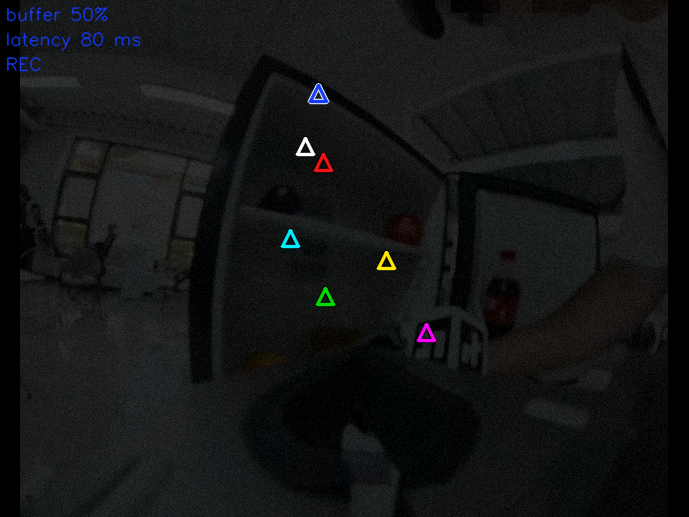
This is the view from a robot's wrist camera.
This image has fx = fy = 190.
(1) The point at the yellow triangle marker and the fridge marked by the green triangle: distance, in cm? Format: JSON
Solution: {"estimate_cm": 17.3}
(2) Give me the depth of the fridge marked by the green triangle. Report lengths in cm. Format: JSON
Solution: {"estimate_cm": 46.1}
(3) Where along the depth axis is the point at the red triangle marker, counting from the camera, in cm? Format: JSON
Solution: {"estimate_cm": 35.2}
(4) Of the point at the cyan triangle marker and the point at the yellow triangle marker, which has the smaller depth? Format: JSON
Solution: {"estimate": "point at the cyan triangle marker"}
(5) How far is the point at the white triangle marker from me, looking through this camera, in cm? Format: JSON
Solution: {"estimate_cm": 30.2}
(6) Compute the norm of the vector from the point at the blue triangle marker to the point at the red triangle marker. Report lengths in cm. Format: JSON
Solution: {"estimate_cm": 15.9}
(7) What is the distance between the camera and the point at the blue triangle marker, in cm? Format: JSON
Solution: {"estimate_cm": 19.3}
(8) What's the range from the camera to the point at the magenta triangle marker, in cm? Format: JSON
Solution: {"estimate_cm": 19.1}
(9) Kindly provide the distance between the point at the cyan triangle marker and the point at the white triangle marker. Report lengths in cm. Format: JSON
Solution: {"estimate_cm": 18.4}
